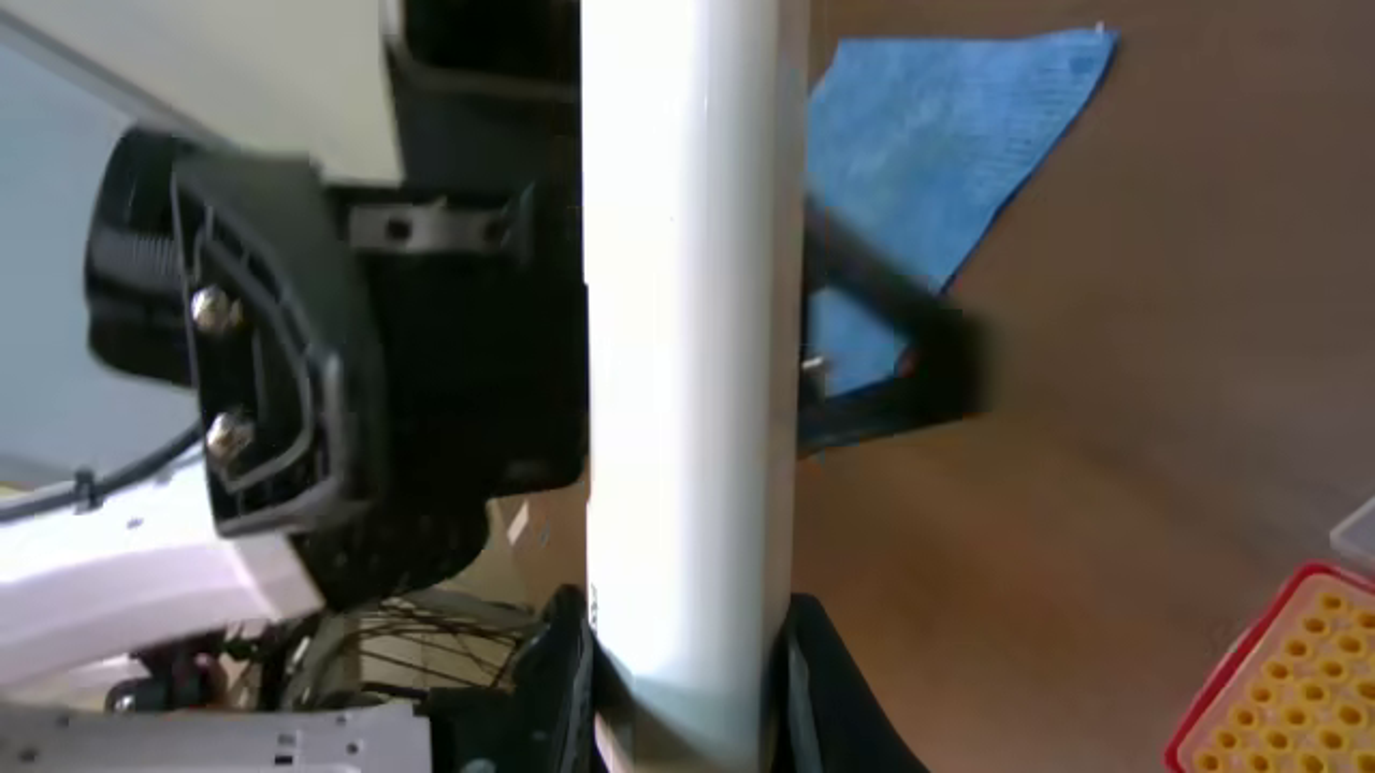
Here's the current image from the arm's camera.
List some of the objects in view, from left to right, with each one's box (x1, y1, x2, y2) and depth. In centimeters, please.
1. blue cloth: [808, 30, 1117, 395]; 52.9 cm
2. clear plastic container: [1330, 498, 1375, 575]; 22.9 cm

